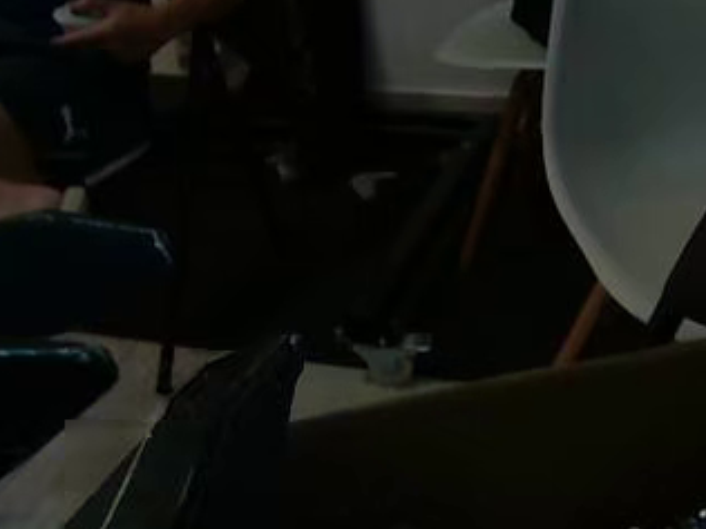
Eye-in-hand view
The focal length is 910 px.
The scene depth at point (675, 277) is 0.57 m.
Comparing point (519, 398) and point (561, 128), the smaller distance from the camera belongs to point (519, 398).
Point (590, 309) sits 1.15 m from the camera.
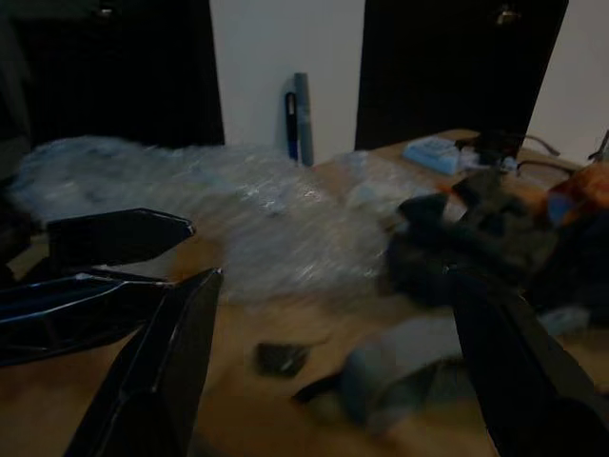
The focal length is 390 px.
The scene depth at point (349, 256) is 0.28 m.
Comparing point (595, 312) and point (156, 311), the smaller distance from the camera belongs to point (156, 311).
Point (333, 343) sits 0.25 m from the camera.
